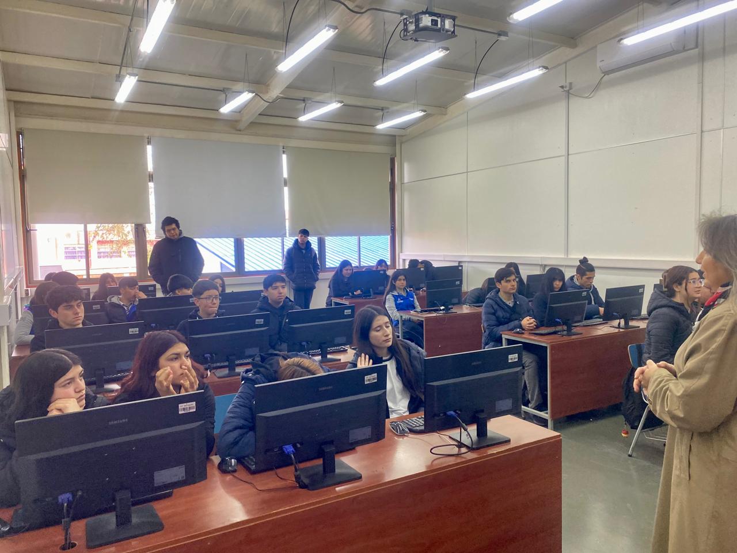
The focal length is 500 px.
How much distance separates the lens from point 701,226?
156 centimetres

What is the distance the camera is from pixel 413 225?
9.55m

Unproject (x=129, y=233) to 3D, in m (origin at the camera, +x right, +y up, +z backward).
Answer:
(-3.60, 0.65, -7.55)

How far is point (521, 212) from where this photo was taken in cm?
727

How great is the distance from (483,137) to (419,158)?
1.64 meters

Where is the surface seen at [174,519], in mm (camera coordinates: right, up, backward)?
(-560, -703, -1447)

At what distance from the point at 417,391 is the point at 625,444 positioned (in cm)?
192

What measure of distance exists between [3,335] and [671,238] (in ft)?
20.2

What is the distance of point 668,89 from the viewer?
5.48 meters

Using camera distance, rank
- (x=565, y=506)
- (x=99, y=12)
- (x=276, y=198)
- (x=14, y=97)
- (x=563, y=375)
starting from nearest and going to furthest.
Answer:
(x=565, y=506) < (x=563, y=375) < (x=99, y=12) < (x=14, y=97) < (x=276, y=198)

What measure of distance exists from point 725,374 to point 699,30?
206 inches

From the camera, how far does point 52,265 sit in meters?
7.13

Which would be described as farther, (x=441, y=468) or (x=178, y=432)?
(x=441, y=468)

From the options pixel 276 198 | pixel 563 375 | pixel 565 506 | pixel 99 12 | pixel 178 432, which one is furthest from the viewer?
pixel 276 198

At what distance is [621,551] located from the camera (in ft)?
7.78

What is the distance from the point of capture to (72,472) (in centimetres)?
132

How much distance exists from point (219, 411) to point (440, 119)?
22.8 feet

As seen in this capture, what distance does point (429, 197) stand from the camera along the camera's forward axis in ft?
29.8

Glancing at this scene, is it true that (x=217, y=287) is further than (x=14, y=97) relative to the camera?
No

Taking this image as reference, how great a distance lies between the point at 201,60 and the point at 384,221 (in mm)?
4517

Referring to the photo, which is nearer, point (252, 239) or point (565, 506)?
point (565, 506)

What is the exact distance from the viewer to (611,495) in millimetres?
2867

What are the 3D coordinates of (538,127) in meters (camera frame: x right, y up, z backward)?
(2.37, 2.07, -6.97)
